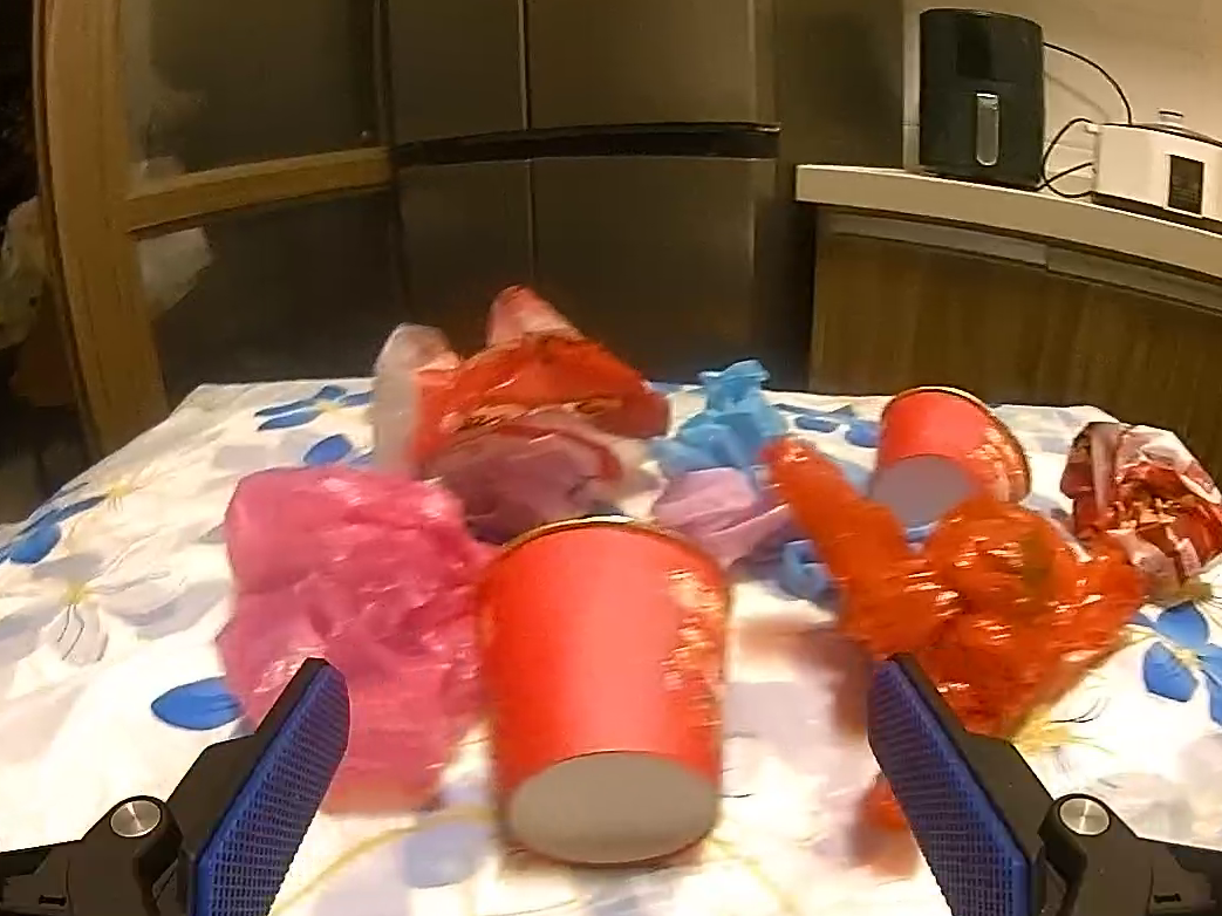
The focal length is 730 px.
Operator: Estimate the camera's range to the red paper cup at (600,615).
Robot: Around 18.6 centimeters.
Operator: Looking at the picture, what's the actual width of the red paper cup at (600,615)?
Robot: Approximately 5.9 centimeters.
